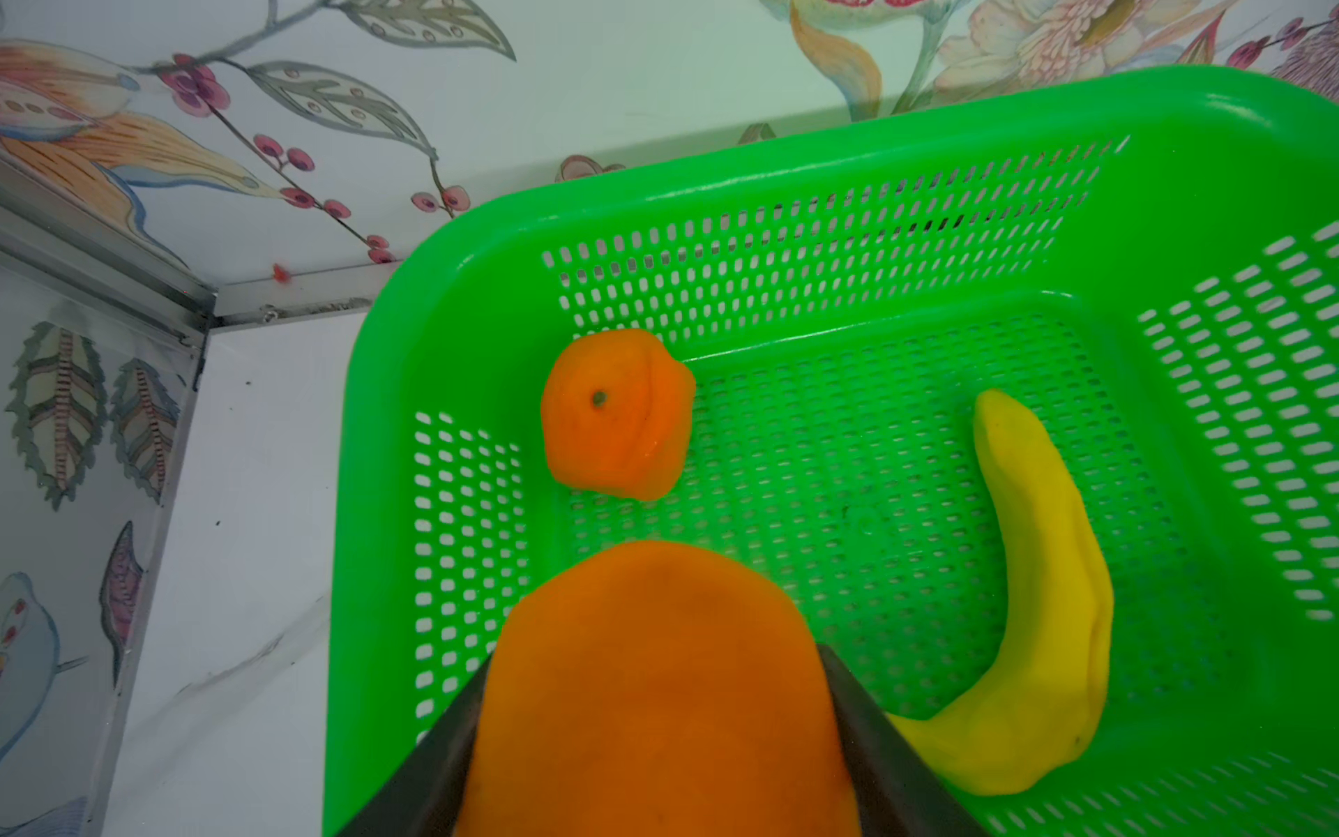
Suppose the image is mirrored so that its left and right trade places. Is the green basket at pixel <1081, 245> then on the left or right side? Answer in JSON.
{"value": "left"}
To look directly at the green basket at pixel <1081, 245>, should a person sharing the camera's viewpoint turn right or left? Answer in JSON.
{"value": "right"}
